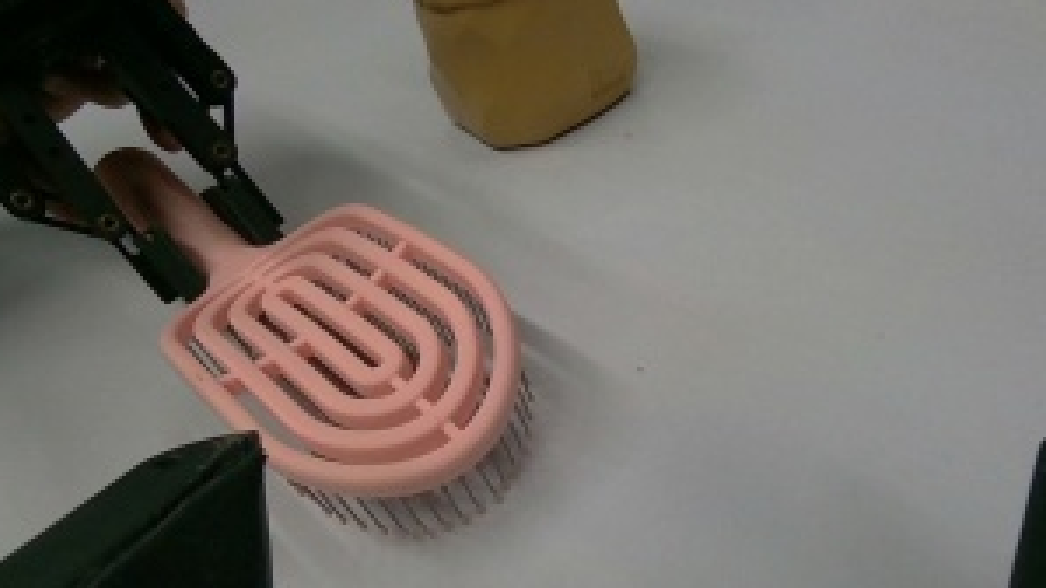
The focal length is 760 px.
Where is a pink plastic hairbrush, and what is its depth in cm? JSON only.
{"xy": [344, 344], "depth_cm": 19.9}
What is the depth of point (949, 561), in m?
0.16
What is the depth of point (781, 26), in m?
0.34
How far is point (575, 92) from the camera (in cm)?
29.5
